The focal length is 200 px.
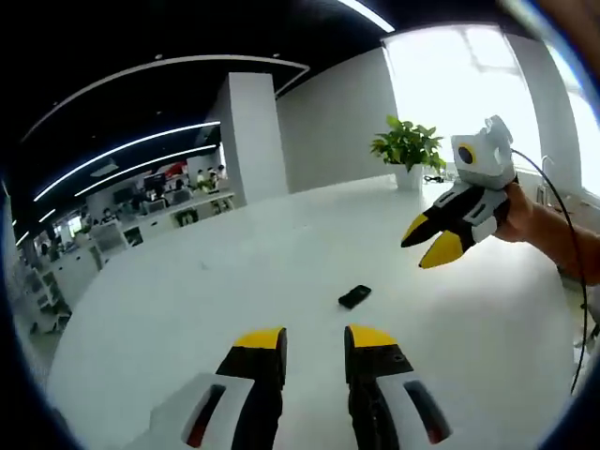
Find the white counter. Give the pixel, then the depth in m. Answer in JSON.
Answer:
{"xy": [187, 309], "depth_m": 0.237}

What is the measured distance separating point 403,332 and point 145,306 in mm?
387

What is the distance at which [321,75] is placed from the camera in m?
2.250

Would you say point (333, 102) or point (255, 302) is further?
point (333, 102)

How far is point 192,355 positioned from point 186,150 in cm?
549.9

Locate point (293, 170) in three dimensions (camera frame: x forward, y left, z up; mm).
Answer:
(3315, 252, 1134)

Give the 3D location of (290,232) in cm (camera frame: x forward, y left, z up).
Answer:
(49.0, 4.5, 0.6)

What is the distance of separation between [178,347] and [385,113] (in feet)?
8.538

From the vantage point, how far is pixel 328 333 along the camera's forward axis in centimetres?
18.5

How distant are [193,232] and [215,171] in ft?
15.213

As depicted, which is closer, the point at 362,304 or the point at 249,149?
the point at 362,304

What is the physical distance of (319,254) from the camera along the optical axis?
35.6 centimetres

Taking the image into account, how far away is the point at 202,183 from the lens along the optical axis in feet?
13.913

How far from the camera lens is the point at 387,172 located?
2.215 m

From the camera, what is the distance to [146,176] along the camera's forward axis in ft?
11.533

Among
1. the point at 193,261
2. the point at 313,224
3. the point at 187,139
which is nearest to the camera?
the point at 193,261

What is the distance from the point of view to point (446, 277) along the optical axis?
22.5cm

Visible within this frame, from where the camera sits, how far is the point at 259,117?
239.1 centimetres
